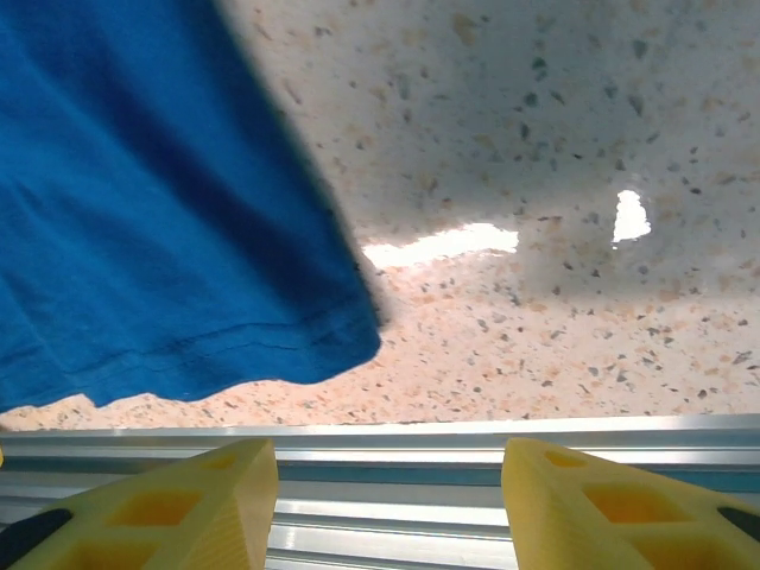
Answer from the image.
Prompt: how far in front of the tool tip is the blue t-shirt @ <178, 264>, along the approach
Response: ~5.8 cm

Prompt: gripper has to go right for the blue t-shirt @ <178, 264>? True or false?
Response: False

